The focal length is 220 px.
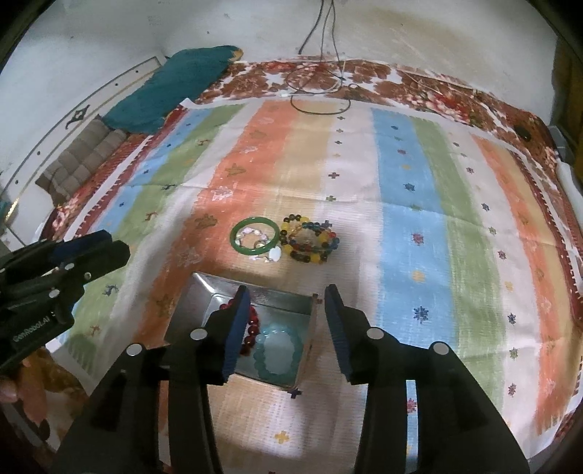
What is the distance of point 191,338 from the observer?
0.072 metres

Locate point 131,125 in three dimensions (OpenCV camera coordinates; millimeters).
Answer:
(-594, -424, 601)

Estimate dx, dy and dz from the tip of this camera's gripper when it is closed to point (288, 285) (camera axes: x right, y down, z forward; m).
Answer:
(-0.005, 0.024, 0.155)

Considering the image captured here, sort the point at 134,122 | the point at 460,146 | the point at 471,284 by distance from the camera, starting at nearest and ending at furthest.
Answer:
the point at 471,284, the point at 460,146, the point at 134,122

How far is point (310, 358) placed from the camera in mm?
224

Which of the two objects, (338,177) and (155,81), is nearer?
(338,177)

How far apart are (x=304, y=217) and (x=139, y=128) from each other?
73.3 centimetres

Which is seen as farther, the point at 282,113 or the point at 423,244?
the point at 282,113

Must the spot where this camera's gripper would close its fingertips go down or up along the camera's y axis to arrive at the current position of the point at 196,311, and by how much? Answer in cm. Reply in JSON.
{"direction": "down", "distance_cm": 5.0}

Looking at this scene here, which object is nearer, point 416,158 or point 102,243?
point 102,243

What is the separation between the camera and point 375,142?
44.3 cm

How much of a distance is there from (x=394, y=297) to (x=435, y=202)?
201mm

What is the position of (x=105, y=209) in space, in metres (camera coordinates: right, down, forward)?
(-0.456, -0.071, 0.408)

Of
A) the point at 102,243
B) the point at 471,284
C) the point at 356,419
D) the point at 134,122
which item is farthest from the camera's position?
the point at 134,122

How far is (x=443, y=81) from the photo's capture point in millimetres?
580

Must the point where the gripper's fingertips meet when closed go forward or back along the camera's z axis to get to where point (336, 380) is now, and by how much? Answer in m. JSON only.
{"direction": "forward", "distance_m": 0.077}

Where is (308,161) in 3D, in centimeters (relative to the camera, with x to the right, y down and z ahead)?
(3.5, -14.8, 41.5)

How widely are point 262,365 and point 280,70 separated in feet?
3.149

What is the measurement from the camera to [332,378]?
20.8cm

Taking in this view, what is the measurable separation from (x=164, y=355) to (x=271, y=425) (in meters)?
0.198

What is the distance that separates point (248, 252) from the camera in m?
0.311

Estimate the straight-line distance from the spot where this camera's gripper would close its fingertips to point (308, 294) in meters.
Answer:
0.151

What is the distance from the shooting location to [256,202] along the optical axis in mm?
367

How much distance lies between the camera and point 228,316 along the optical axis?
0.088 meters

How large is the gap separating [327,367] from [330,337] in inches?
1.42

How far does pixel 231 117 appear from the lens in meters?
0.560

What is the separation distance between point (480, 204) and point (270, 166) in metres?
0.435
